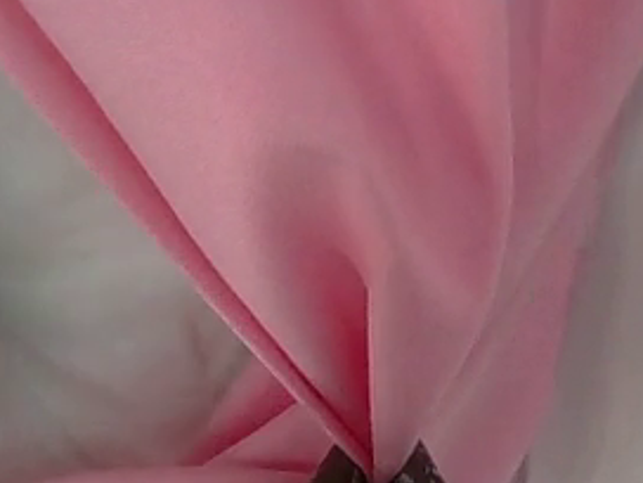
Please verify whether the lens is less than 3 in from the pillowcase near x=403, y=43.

no

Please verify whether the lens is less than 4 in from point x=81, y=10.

no

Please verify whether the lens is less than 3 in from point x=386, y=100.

no

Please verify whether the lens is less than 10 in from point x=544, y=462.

yes

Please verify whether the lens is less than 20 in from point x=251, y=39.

yes

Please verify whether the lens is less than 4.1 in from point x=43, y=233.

no

